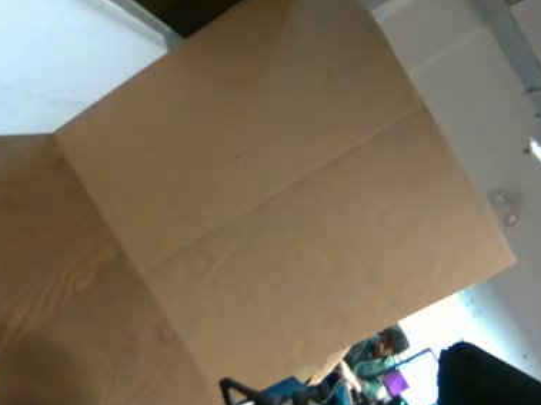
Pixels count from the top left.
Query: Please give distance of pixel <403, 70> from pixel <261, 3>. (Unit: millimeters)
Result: 339 mm
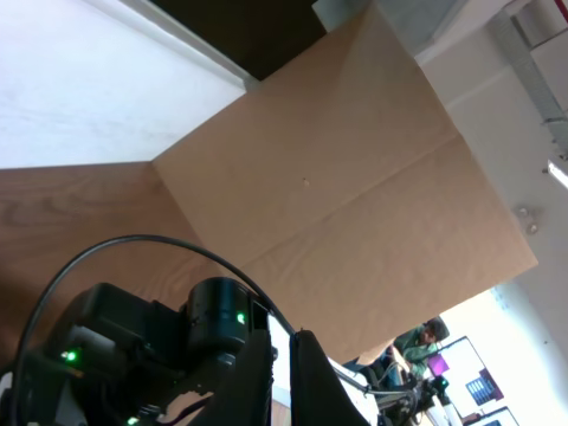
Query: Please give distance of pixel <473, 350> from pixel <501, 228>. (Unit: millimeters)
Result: 2325 mm
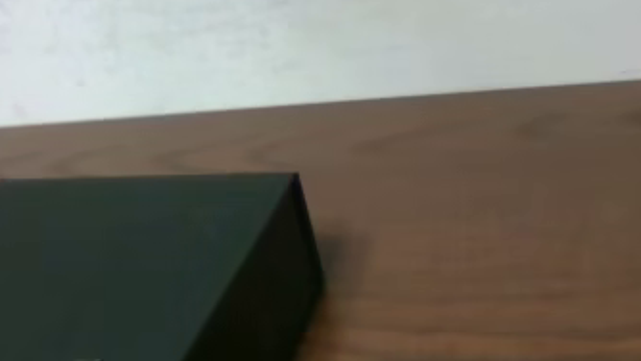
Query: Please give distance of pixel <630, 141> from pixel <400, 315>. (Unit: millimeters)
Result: 252 mm
